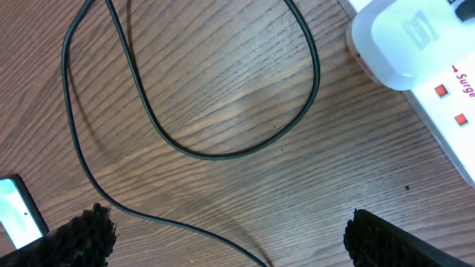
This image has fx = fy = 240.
The power strip on the left side of the tool? (Y/N) N.
The phone on the left side of the tool? (Y/N) Y.
In the wrist camera image, does the gripper need to move up or down to point straight at the phone? Down.
The power strip: how far in front of the fingers, along the direction the hand points? 0.071 m.
In the gripper's own coordinates, how far up or down is the power strip from its approach axis? Up by 0.028 m.
